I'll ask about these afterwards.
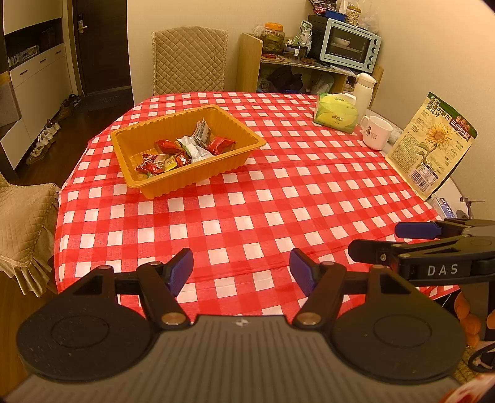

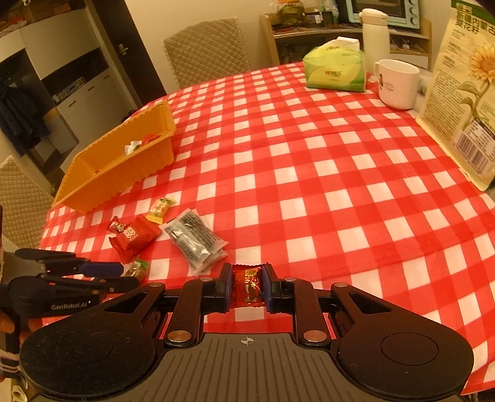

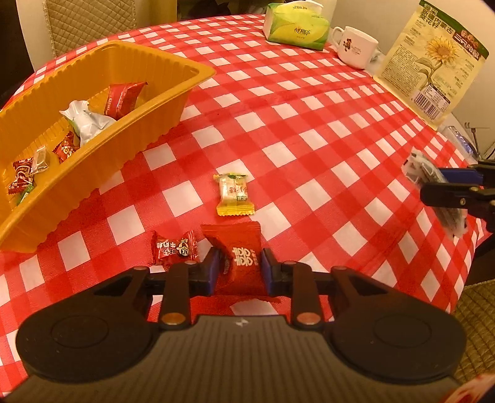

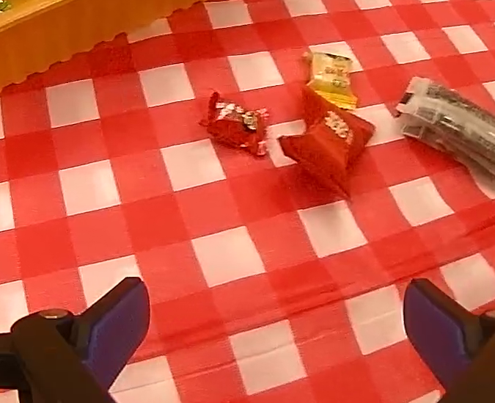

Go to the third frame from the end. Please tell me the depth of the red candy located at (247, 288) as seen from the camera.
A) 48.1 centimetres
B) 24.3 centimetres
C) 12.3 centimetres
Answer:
C
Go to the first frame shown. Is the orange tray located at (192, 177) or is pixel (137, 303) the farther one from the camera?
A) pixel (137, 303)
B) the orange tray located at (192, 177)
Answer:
B
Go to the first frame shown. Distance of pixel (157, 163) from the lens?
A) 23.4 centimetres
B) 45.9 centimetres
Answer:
B
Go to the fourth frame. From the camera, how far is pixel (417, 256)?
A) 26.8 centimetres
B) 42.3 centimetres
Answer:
A
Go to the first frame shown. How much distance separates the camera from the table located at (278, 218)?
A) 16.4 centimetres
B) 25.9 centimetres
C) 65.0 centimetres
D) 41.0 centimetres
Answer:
D
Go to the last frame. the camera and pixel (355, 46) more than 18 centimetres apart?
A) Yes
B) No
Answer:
A
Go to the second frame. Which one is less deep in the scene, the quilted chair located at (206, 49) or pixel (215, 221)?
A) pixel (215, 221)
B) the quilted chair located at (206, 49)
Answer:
A
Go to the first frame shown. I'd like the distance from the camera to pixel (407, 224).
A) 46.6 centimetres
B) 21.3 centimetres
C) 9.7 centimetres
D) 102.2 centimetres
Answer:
B
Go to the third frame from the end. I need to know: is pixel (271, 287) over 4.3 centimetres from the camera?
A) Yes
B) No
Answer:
A
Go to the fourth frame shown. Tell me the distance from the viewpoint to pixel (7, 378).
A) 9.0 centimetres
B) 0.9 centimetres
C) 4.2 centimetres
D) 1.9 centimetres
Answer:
A
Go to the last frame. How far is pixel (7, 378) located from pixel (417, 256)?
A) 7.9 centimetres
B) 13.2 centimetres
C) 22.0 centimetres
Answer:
C
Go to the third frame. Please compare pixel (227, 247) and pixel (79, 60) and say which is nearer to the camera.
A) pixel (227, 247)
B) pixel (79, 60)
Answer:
A
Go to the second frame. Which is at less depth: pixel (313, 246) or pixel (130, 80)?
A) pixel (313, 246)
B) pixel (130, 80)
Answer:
A
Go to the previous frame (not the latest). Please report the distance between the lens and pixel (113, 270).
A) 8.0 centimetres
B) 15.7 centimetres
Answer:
B
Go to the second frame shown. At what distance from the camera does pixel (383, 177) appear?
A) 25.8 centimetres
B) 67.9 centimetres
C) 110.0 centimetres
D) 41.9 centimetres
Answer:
A
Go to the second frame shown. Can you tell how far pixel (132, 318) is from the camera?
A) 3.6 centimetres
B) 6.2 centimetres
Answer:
B
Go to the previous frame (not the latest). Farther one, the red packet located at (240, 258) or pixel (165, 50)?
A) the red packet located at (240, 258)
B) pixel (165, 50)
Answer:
B
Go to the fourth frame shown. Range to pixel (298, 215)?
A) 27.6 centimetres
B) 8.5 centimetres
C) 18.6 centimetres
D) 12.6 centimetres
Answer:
A
